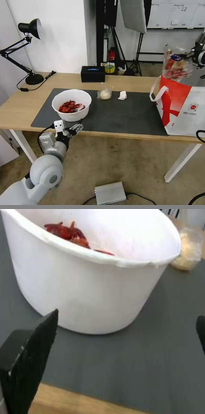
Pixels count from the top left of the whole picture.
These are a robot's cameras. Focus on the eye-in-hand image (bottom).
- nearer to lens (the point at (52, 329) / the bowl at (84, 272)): point at (52, 329)
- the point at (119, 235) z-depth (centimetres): 30.6
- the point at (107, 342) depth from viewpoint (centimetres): 22.0
